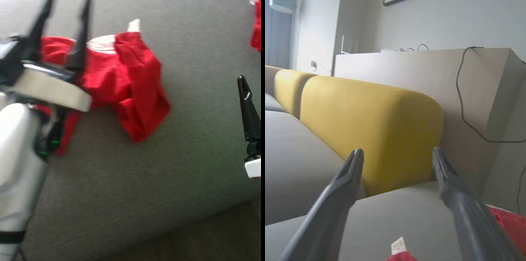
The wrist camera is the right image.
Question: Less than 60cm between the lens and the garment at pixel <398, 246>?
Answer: yes

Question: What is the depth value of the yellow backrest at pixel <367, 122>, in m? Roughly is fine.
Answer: 0.70m

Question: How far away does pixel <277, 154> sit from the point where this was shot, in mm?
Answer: 634mm

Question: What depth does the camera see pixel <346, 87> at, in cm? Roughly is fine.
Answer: 90cm

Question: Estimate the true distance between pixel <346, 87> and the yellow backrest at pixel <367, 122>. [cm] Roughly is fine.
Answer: 31cm

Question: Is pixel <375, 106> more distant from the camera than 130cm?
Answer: no

